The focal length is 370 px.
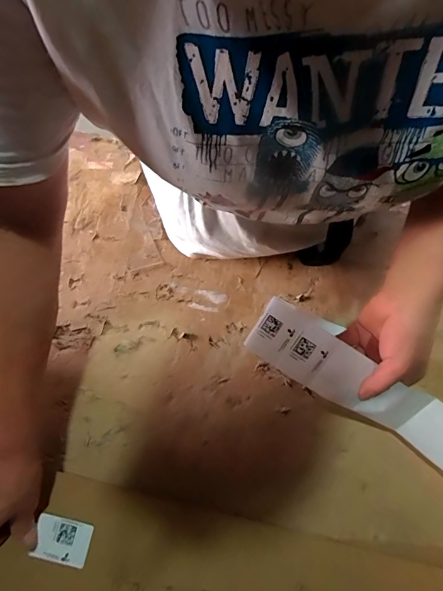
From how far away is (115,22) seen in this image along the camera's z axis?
162 mm

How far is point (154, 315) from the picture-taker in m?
0.499

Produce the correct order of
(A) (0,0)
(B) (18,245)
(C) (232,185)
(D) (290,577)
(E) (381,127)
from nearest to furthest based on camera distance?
(A) (0,0) → (E) (381,127) → (C) (232,185) → (B) (18,245) → (D) (290,577)

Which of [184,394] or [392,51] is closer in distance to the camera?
[392,51]

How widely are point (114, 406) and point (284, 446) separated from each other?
0.213 meters

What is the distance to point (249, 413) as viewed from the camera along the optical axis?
1.504 ft

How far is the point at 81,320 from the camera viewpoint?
19.61 inches

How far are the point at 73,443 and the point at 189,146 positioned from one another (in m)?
0.389

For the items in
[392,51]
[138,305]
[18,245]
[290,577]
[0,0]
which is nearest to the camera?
[0,0]

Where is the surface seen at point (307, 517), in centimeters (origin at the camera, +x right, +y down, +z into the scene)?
(9.5, 24.7, 41.5)

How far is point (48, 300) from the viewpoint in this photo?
1.068ft

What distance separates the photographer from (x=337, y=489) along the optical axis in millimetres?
431

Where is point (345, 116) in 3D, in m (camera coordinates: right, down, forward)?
(0.068, -0.098, 0.204)

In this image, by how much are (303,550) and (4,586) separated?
30.8 centimetres

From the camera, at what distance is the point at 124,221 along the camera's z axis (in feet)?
1.790

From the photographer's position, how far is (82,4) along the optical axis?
0.154 meters

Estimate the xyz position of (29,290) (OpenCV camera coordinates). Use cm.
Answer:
(-15.8, -0.4, 30.7)

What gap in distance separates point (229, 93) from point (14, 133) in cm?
12.2

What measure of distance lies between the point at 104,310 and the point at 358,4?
426mm

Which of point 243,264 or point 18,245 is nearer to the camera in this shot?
point 18,245

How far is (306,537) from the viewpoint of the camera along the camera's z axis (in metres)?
0.406

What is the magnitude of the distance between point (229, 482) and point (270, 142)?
37.2cm

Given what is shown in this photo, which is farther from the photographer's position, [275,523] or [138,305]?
[138,305]
